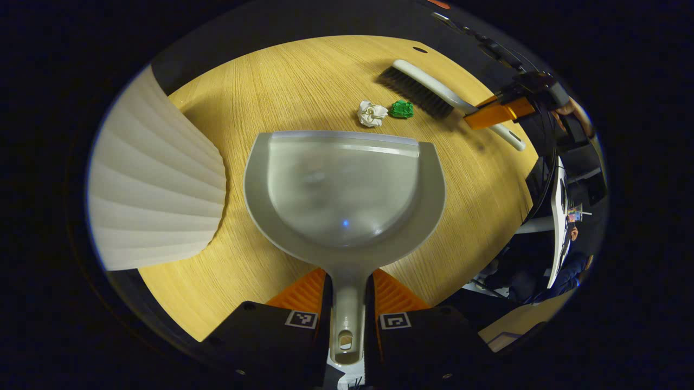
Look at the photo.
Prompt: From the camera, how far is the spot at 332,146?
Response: about 15.7cm

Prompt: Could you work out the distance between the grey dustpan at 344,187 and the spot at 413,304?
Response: about 12.2cm

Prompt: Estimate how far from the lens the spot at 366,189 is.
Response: about 15.9cm

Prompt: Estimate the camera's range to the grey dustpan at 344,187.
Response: about 15.7cm

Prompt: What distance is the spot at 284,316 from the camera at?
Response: about 6.0cm

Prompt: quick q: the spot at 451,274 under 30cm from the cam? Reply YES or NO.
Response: YES

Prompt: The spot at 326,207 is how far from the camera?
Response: about 15.4cm

